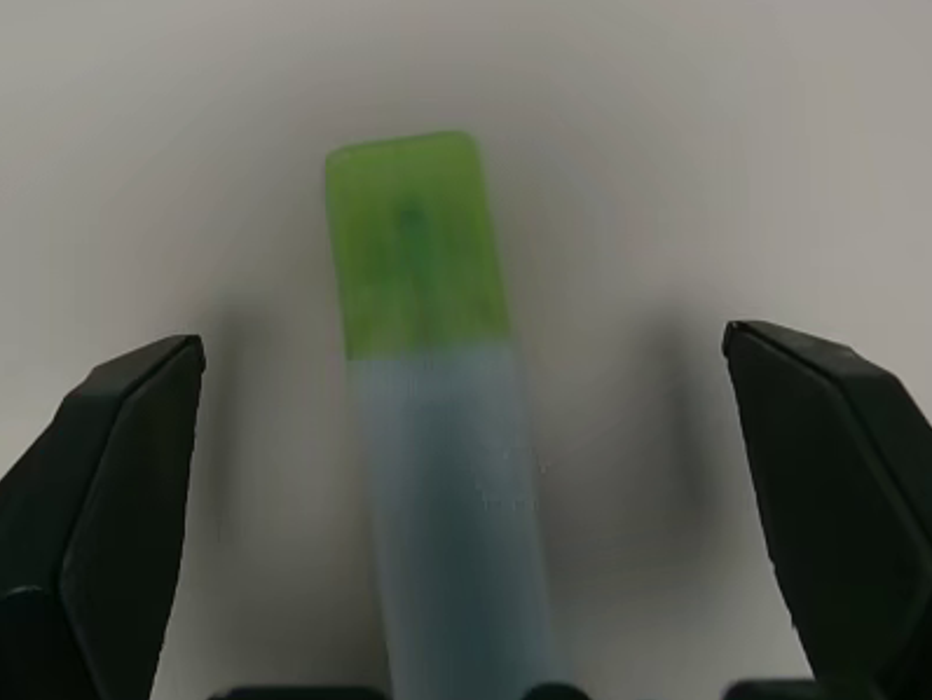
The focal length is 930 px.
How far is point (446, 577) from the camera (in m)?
0.130
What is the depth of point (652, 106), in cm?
15.5
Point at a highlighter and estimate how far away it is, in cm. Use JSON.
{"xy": [439, 417], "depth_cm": 13.8}
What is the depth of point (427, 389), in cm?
13.9
